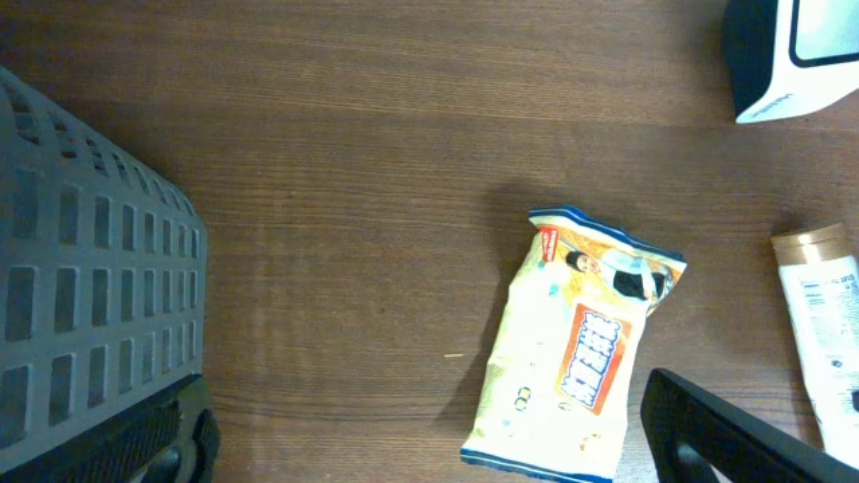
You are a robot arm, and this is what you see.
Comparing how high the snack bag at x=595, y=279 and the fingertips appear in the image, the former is higher.
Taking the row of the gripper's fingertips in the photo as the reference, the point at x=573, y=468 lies below it.
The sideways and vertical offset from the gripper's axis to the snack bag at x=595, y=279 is 5.0 inches to the right and 4.0 inches down.
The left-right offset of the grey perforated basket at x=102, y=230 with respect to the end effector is 6.1 inches to the left.
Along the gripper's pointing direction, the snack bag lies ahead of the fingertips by 8.7 inches.
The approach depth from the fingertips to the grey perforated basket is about 4.5 inches.
